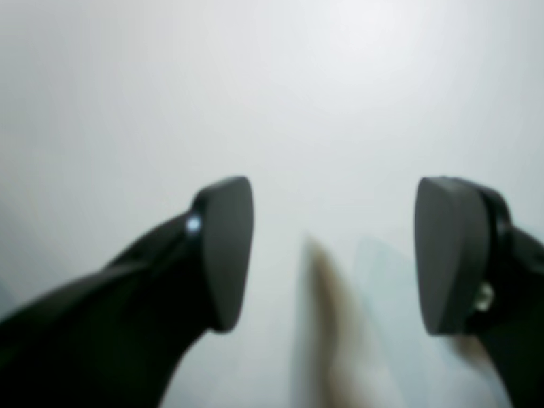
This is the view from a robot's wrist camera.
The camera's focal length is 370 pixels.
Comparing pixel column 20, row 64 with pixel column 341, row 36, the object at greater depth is pixel column 20, row 64.
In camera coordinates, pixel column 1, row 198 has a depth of 10 in.
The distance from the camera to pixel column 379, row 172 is 5 in.
